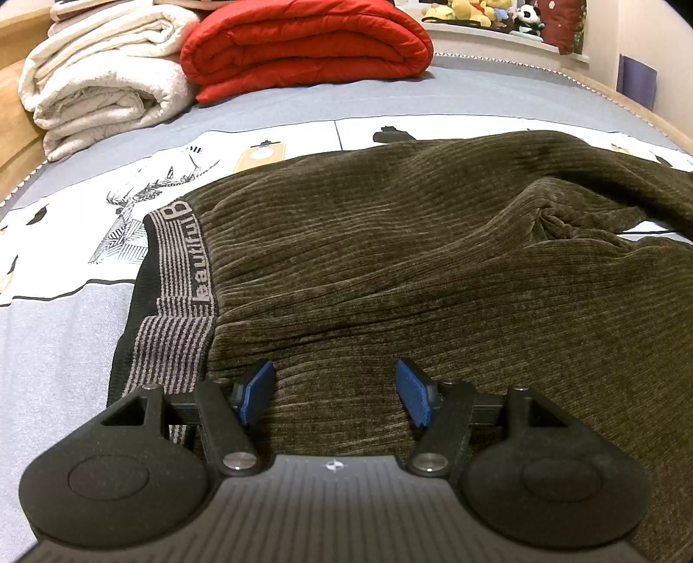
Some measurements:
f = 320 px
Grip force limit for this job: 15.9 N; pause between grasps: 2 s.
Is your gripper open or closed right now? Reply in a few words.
It is open.
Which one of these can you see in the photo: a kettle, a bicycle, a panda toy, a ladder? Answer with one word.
Panda
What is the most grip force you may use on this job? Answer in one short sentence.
The grip force limit is 15.9 N.
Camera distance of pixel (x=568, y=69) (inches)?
~35.8 inches
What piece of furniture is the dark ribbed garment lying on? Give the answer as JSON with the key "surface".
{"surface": "bed"}
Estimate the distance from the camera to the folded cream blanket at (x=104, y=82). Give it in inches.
~19.6 inches
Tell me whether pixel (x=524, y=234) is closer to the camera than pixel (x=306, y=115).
yes
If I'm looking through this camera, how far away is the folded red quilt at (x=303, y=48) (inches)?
~22.0 inches
